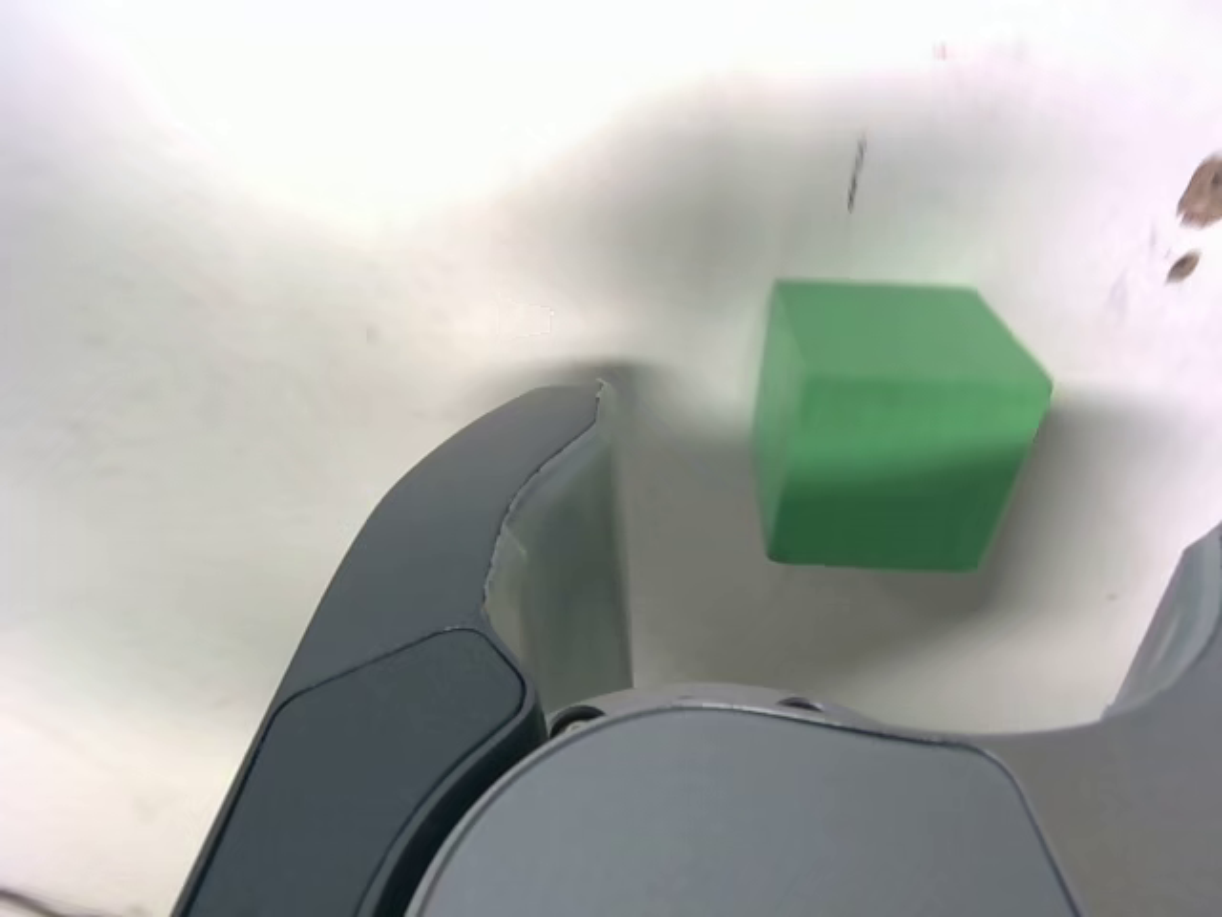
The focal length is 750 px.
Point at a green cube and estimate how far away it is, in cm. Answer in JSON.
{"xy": [902, 405], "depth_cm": 11.6}
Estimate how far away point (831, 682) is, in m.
0.212
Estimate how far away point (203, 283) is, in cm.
15.7
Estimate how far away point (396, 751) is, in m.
0.065
